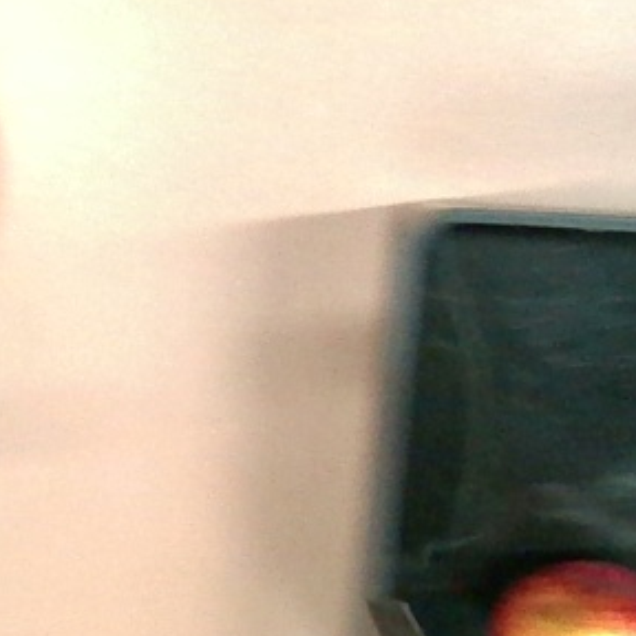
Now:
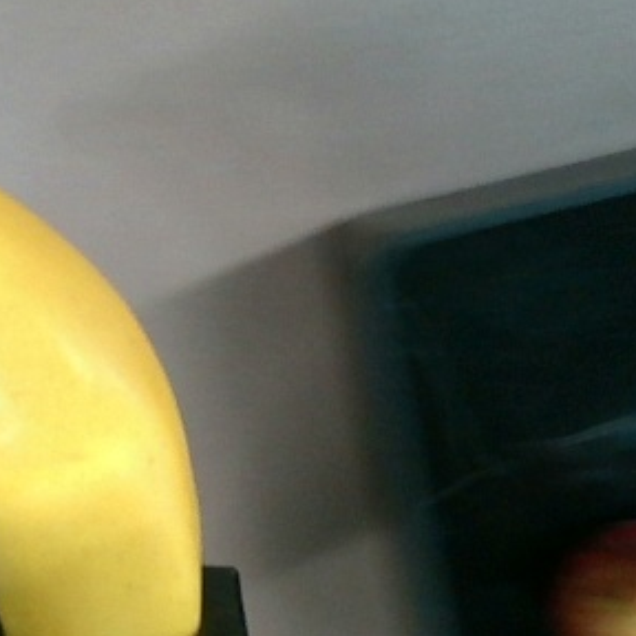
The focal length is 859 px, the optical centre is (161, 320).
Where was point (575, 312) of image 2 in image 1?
[607, 355]
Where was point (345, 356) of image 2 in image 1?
[379, 329]
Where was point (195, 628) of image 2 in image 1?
moved
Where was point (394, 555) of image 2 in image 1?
[366, 527]
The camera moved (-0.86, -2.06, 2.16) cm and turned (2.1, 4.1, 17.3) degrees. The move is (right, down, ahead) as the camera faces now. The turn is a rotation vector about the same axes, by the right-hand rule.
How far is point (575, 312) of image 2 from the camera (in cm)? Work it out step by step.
Match in image 1: (607, 355)
Lens distortion: small
With the camera's turn undone = (607, 355) rotated by (-2.1, -4.1, -17.3) degrees = (527, 264)
Disparity in x = 527 - 575 = -48 px
Pixels from centre = 527 - 161 = 366 px
Depth = (focal length * move right - pixels from centre * move ahead) / disparity = (859 * (-0.86) - 366 * 2.16) / (-48) = (-738.74 - 790.56) / (-48) = -1529.3 / (-48) = 31.9 cm
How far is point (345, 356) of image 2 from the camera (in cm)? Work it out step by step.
Match in image 1: (379, 329)
Lens distortion: small
With the camera's turn undone = (379, 329) rotated by (-2.1, -4.1, -17.3) degrees = (313, 305)
Disparity in y = 305 - 356 = -51 px
Pixels from centre = 305 - 320 = -15 px
Depth = (focal length * move down - pixels from centre * move ahead) / disparity = (859 * (-2.06) - (-15) * 2.16) / (-51) = (-1769.54 - (-32.4)) / (-51) = -1737.14 / (-51) = 34.1 cm
